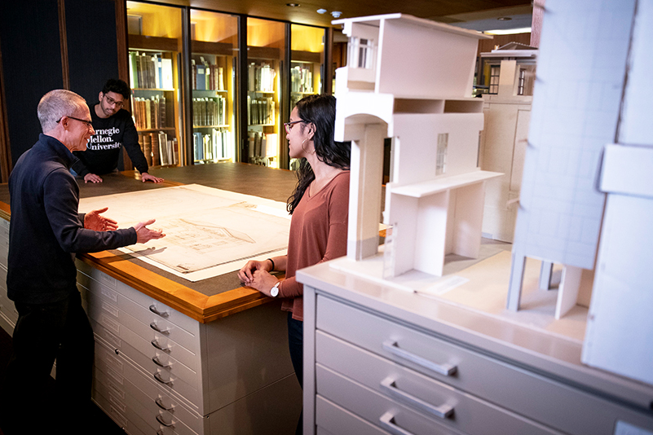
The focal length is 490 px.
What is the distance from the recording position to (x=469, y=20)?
7566 millimetres

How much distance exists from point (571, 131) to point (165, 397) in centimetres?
164

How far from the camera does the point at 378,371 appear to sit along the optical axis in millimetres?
1119

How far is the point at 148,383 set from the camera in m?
1.93

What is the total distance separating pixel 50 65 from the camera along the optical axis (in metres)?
4.60

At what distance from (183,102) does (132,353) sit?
4.17 meters

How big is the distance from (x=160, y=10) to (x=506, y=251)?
5.30 m

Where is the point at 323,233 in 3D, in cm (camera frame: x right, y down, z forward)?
(-1, 5, 158)

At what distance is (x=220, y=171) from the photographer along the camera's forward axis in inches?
163

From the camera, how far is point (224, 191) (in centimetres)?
324

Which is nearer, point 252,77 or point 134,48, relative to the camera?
point 134,48

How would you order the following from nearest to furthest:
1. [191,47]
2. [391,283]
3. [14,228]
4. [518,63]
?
[391,283]
[518,63]
[14,228]
[191,47]

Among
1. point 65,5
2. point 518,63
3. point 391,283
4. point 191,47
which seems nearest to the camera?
point 391,283

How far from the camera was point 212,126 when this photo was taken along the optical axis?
609cm

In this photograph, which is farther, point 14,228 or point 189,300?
point 14,228

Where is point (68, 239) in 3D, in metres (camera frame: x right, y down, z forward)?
(-0.98, 0.09, 1.84)

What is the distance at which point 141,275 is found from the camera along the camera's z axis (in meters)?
1.75

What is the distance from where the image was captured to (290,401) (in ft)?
6.47

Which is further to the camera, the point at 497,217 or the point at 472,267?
the point at 497,217

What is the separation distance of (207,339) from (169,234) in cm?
79

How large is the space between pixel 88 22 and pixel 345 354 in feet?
15.9

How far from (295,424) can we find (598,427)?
4.68 feet

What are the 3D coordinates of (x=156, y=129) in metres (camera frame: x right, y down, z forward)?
(-1.96, -1.01, 5.66)
